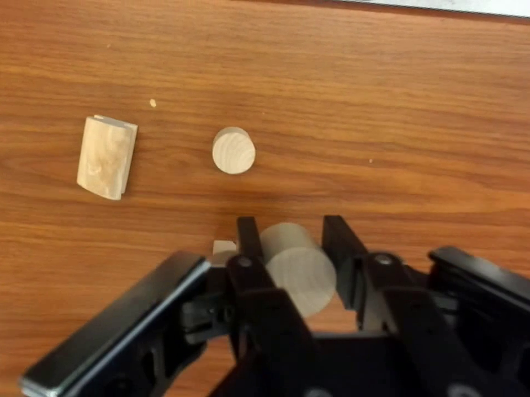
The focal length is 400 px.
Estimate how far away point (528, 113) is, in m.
0.30
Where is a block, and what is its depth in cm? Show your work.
Location: (110, 134)
Endpoints: (80, 152), (130, 162)
Span in pixels = √((130 - 80)² + (162 - 152)²) = 51 px
Physical span ≈ 3.4 cm
Distance = focal length × physical span / span in pixels = 400 × 3.4 / 51 = 26.7 cm
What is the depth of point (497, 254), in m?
0.34
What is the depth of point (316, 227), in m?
0.33
